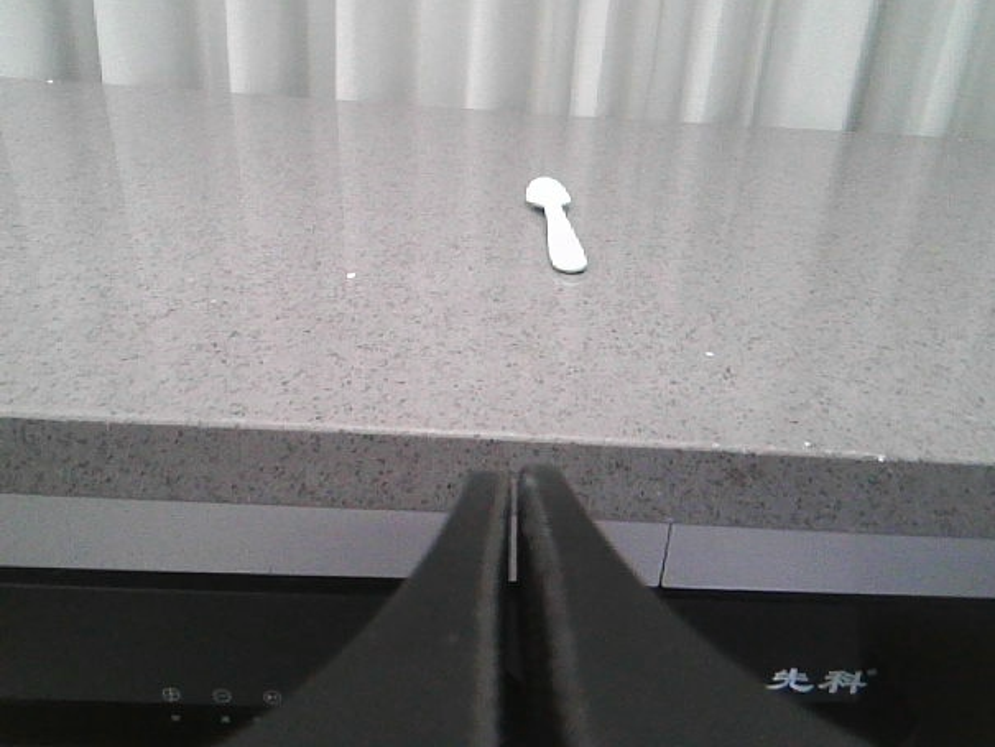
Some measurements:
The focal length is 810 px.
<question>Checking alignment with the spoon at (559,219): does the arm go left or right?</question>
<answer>right</answer>
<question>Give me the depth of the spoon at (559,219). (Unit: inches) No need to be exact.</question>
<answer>roughly 22 inches</answer>
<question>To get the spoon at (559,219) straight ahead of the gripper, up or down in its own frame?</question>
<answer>down</answer>
